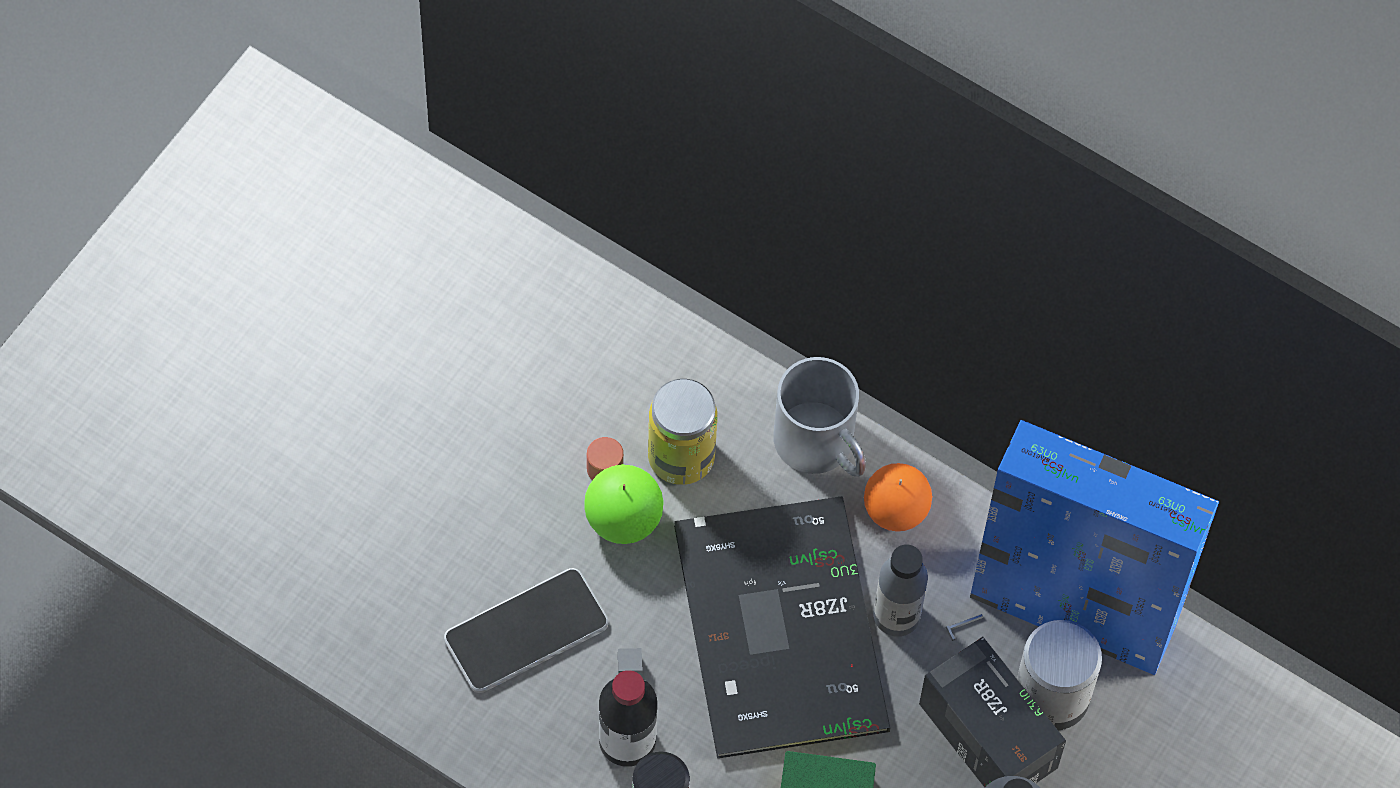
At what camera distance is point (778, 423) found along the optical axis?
3966mm

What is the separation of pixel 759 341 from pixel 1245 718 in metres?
1.054

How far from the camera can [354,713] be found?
12.761ft

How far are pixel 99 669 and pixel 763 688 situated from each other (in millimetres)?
1010

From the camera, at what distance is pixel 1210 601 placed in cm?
465.0

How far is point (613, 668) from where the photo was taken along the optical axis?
12.848 ft

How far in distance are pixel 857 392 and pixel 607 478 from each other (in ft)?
0.847

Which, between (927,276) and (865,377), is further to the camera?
(865,377)

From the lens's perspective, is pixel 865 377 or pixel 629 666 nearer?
pixel 629 666

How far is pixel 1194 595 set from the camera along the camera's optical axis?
4653 millimetres

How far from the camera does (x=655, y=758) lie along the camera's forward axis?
3735mm

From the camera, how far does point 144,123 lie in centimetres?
488.7

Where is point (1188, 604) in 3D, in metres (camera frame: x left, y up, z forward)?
(-0.563, -0.243, 4.648)

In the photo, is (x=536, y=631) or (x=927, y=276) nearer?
(x=536, y=631)

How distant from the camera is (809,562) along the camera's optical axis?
3956mm

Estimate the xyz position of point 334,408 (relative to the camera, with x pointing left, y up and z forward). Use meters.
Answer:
(0.365, -0.014, 4.029)

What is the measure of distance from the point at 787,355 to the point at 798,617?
88.2cm
